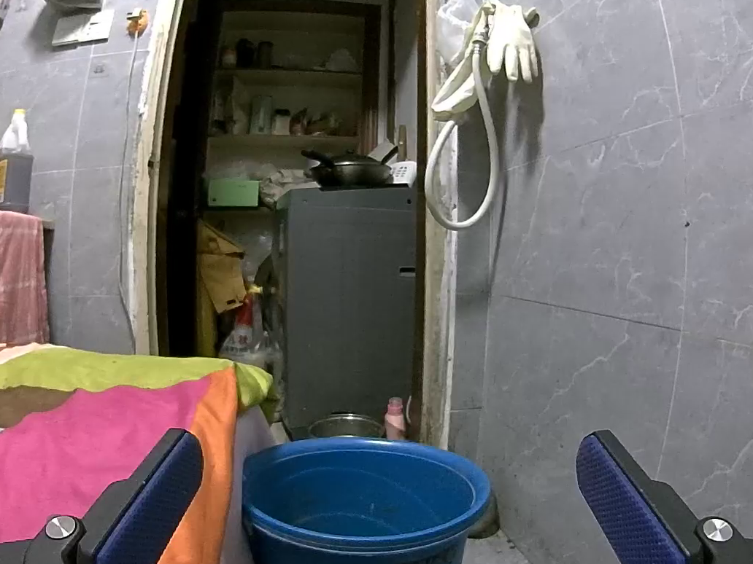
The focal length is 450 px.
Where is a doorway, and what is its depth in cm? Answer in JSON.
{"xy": [288, 38], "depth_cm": 208.5}
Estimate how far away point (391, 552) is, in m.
0.314
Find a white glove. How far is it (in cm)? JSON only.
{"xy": [511, 41], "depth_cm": 75.6}
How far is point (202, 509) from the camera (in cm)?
26.1
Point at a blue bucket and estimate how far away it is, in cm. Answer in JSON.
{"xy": [357, 528], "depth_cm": 54.9}
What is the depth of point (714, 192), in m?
0.433
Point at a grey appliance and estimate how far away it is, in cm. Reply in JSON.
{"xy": [345, 245], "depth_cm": 136.0}
